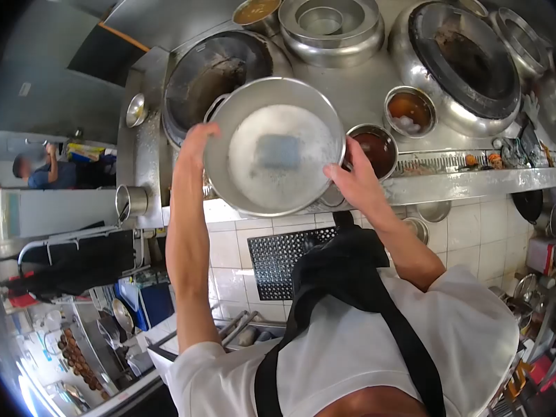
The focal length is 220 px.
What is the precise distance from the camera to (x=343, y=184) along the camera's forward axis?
1.042ft

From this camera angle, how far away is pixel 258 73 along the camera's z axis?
57.2cm

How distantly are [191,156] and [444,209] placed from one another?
127.0 cm

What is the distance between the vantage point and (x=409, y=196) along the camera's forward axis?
519 millimetres

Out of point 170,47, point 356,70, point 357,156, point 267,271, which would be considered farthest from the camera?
point 267,271

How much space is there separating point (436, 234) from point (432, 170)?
0.898 m

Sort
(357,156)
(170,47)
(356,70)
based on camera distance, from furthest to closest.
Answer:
(170,47)
(356,70)
(357,156)

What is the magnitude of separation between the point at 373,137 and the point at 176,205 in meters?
0.543

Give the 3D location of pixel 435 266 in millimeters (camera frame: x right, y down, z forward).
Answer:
(278, 105, 297)

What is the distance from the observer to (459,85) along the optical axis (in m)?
0.366

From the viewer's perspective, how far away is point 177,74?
678 millimetres

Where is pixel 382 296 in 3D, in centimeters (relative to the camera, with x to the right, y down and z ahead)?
(14.2, 12.2, 25.3)

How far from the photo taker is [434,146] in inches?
21.26

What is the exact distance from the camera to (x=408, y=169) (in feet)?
1.861

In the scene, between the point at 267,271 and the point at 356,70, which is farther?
the point at 267,271

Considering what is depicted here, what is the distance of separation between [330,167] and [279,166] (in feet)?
0.560

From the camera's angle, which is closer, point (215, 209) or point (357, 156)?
point (357, 156)

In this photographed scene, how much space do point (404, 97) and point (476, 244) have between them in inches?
49.60

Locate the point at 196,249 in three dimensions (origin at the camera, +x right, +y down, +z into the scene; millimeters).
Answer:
(-144, 72, 358)

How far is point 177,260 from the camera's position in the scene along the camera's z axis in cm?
33.9

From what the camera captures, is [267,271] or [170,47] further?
[267,271]

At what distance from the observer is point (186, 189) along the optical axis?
0.363 m

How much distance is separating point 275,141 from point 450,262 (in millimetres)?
1508
